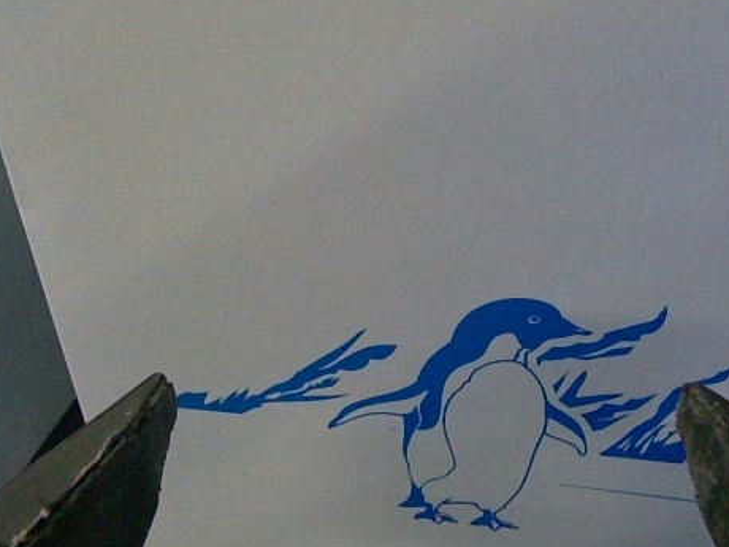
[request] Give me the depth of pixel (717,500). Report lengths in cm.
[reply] about 9.0 cm
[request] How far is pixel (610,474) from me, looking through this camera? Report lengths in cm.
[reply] about 26.2 cm
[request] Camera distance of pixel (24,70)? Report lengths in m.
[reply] about 0.214 m
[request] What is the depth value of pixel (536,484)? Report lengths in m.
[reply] about 0.271 m
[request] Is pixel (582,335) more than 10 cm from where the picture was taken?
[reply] yep
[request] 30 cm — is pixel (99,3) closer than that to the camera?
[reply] yep
